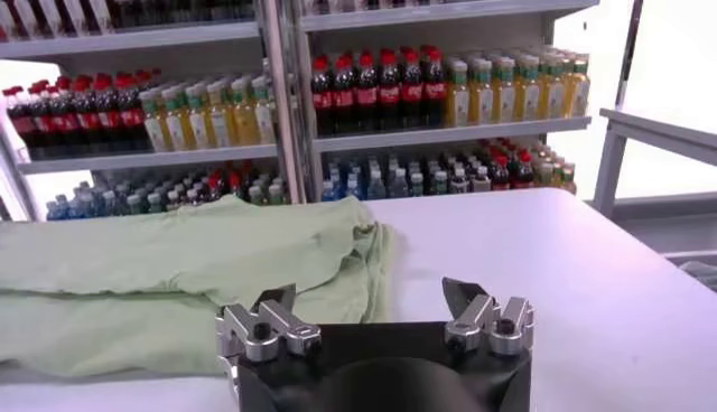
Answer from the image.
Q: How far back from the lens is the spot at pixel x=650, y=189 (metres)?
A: 1.851
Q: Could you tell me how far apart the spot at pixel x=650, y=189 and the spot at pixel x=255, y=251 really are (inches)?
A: 84.1
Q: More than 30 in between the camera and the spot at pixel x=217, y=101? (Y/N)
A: Y
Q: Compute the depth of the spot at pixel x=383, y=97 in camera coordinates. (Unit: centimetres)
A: 114.2
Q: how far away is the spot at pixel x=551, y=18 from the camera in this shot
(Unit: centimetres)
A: 134.7
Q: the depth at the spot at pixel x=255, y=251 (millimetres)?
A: 399
